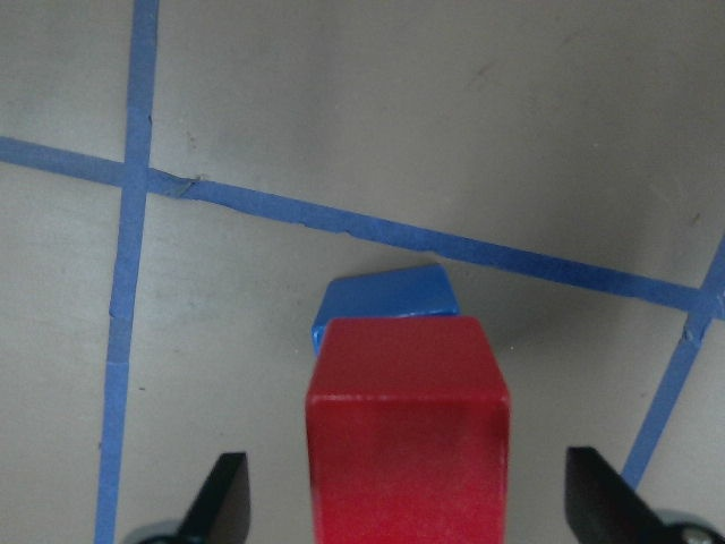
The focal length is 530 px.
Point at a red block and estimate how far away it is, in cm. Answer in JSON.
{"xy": [409, 393], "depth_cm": 12.0}
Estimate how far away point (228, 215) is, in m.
0.21
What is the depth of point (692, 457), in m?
0.24
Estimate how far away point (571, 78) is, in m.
0.19
